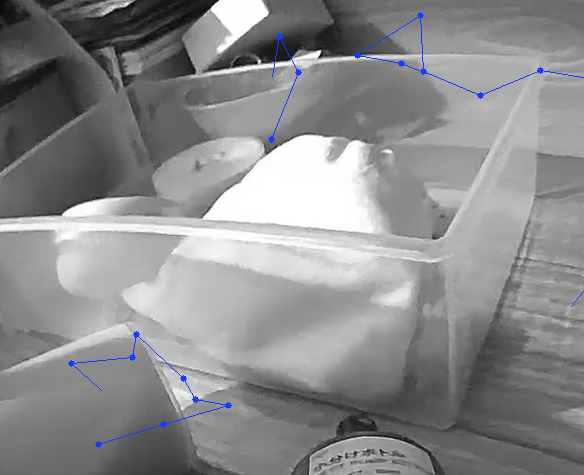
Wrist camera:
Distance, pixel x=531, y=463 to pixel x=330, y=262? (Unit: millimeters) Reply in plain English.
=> The 3D distance between pixel x=531, y=463 and pixel x=330, y=262 comes to 85 mm.
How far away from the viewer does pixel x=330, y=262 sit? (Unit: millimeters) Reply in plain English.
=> The z-distance from the camera to pixel x=330, y=262 is 140 mm.
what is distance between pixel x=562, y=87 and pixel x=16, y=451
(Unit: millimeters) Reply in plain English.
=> The distance separating pixel x=562, y=87 and pixel x=16, y=451 is roughly 344 mm.
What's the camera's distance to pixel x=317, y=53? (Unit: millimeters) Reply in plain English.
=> Pixel x=317, y=53 appears at a camera distance of 345 mm.
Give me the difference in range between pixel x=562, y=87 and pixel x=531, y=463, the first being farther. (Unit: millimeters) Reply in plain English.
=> Seen from the camera, pixel x=562, y=87 lies further off than pixel x=531, y=463 by about 176 mm.
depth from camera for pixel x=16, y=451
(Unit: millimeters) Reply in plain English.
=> Pixel x=16, y=451 appears at a camera distance of 132 mm.
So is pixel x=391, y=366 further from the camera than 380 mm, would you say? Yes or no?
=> No.
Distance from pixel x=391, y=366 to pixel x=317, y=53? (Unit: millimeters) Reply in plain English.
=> distance from pixel x=317, y=53 to pixel x=391, y=366 is roughly 244 mm
